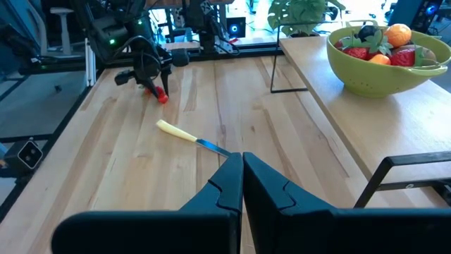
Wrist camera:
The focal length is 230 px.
(1) If the berry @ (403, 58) were pushed directly toward the centre of the photo, which way would it move in the image, left or right? Answer in JSON.
Solution: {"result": "left"}
(2) In photo terms, if a rope tied to the berry is pulled leftwards, does the berry move away from the centre or toward the centre? Answer in JSON.
Solution: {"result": "toward the centre"}
(3) In a list sorted by decreasing x-coordinate, would an object exactly at the image centre come before or after the green bowl @ (375, 80)? Answer in JSON.
Solution: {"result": "after"}
(4) To shove the orange fruit @ (398, 32) toward the middle of the image, which side of it do you press on, left or right? Answer in JSON.
Solution: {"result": "right"}
